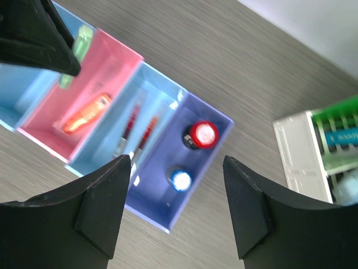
1. fingertips to the purple tray at [153, 215], forward component along the approach axis only (cm)? Round it.
2 cm more.
2. Which way must you shift to be aligned with the purple tray at [153, 215]: left or right?
Easy: left.
